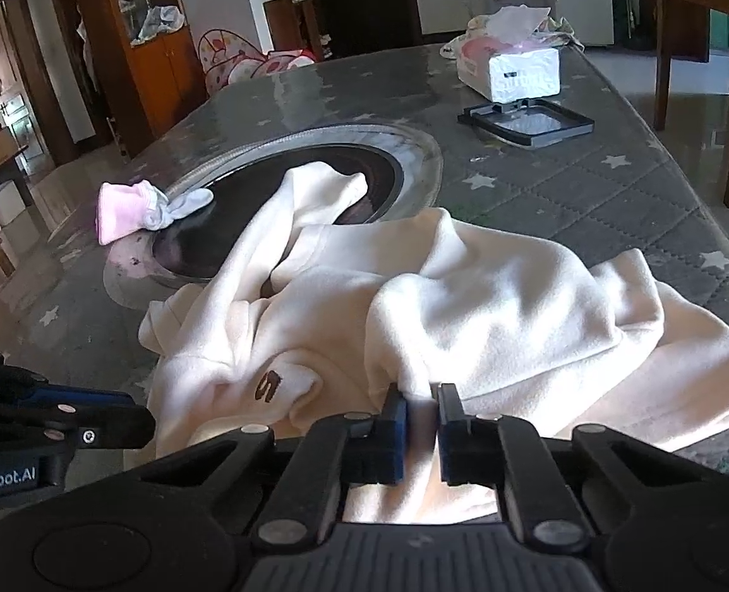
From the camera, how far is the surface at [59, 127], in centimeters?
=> The surface at [59, 127] sits about 382.4 cm away.
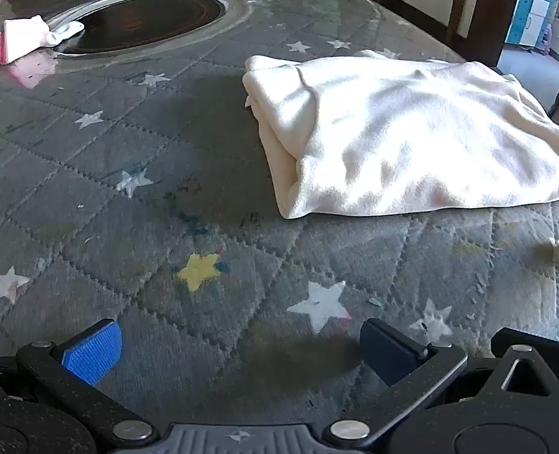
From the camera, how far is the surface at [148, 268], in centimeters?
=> The surface at [148, 268] sits about 17.4 cm away.
